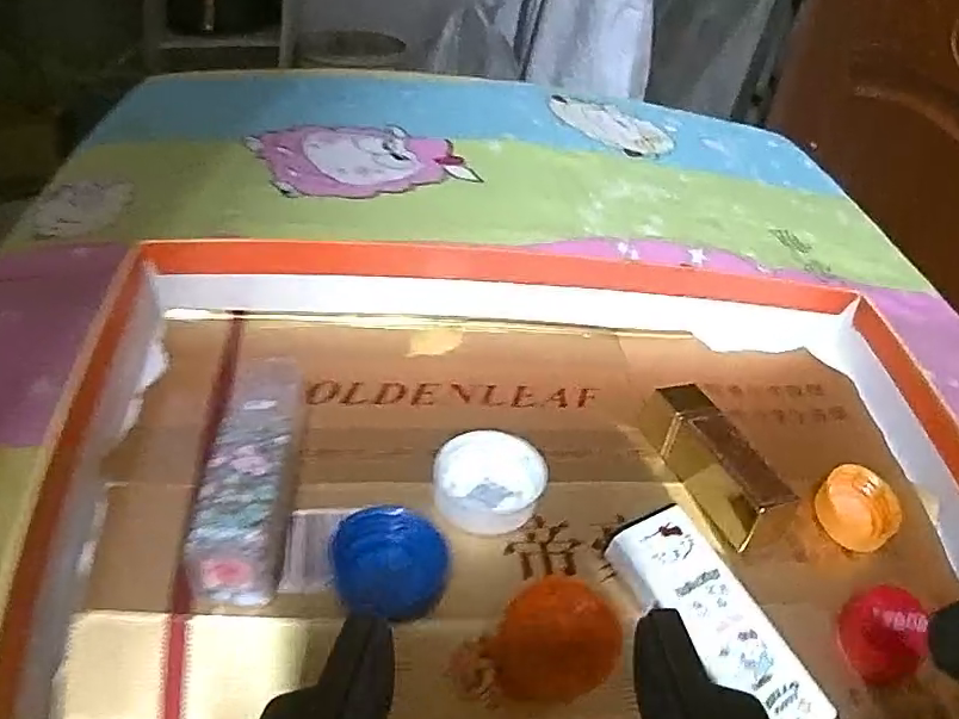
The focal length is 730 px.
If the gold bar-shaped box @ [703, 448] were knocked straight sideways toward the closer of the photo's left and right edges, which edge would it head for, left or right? Right
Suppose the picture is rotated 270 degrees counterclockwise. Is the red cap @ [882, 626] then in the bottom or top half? Bottom
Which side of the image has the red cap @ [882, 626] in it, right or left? Right
